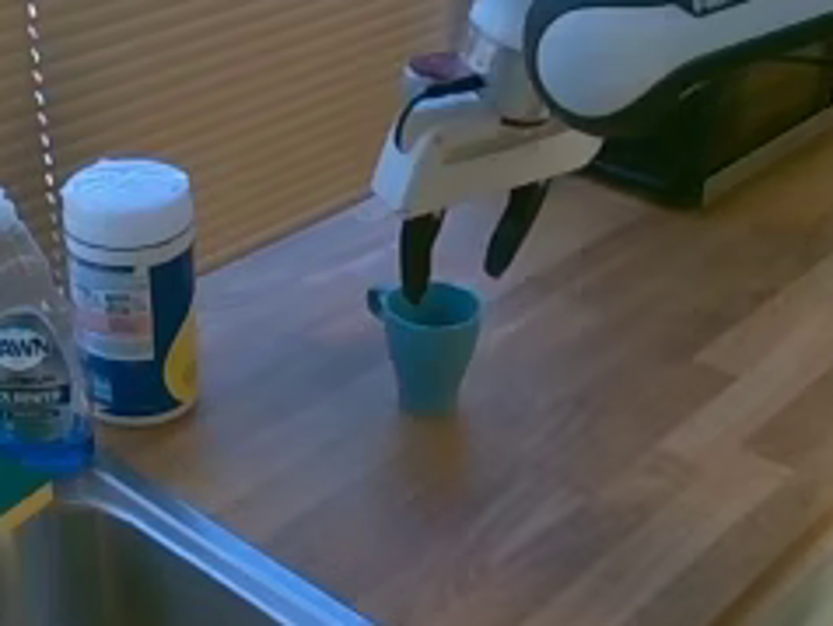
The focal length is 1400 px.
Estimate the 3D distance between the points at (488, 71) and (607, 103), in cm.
15.1
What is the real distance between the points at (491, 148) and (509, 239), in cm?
11.9
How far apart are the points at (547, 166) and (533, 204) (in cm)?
4.3
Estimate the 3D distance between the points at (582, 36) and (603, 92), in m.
0.034
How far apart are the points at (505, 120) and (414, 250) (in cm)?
12.1
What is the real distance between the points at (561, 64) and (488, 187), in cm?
20.9
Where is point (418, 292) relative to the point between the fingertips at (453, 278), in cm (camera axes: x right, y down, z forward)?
-3.2, 1.2, -3.8
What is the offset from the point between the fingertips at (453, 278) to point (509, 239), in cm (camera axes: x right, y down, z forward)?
4.3, -3.0, -0.4
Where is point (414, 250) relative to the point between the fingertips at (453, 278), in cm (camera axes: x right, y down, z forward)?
-3.7, -1.8, -5.8
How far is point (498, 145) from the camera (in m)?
0.986
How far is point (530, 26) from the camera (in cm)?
82.0
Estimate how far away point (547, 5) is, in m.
0.807
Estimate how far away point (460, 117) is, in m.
0.941
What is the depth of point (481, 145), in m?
0.974
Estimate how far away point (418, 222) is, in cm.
101.0
